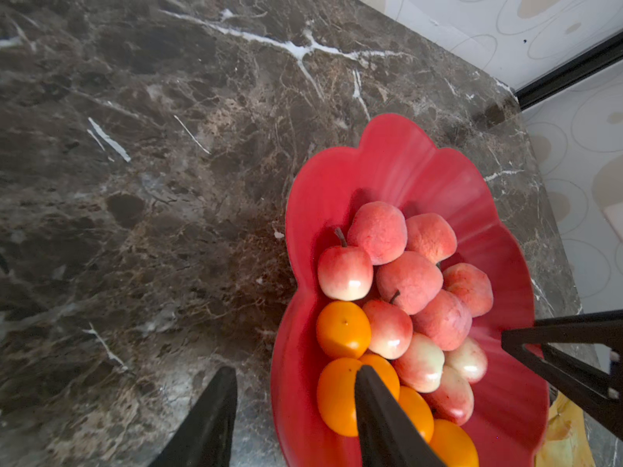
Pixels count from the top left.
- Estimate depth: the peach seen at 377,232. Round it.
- About 17 cm.
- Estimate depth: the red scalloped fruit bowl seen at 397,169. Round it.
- About 20 cm.
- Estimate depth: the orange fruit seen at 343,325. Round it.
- About 15 cm.
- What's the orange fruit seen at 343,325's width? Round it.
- About 3 cm.
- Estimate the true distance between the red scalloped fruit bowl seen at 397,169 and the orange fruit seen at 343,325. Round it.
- About 12 cm.
